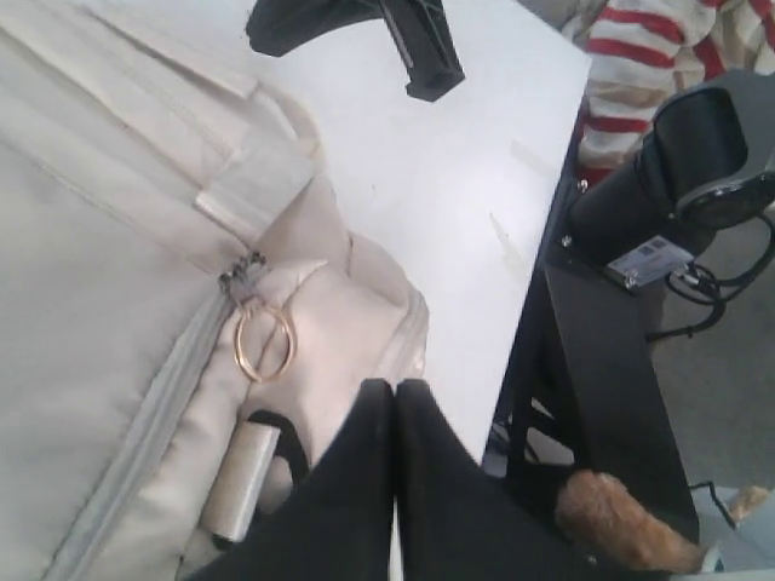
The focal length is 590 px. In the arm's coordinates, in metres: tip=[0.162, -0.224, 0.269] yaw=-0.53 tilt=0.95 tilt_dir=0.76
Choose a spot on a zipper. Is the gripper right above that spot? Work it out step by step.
Zipper: at (154, 424)
Going straight down, the gripper lands at: (218, 546)
Error right in the picture ~ -0.044 m
Error up in the picture ~ 0.022 m
Picture right, in the arm's axes = (cos(yaw), sin(yaw)) = (cos(-0.53), sin(-0.53)) = (0.863, -0.506)
Picture up, in the arm's axes = (-sin(yaw), cos(yaw)) = (0.506, 0.863)
Move = error right * picture right + error up * picture up = -0.044 * (0.863, -0.506) + 0.022 * (0.506, 0.863) = (-0.027, 0.041) m
Goal = tip + move = (0.162, -0.224) + (-0.027, 0.041) = (0.135, -0.183) m
Length of the move = sqrt((-0.027)**2 + 0.041**2) = 0.049 m
Lined up (within 0.02 m)? 0.049 >= 0.02, so no
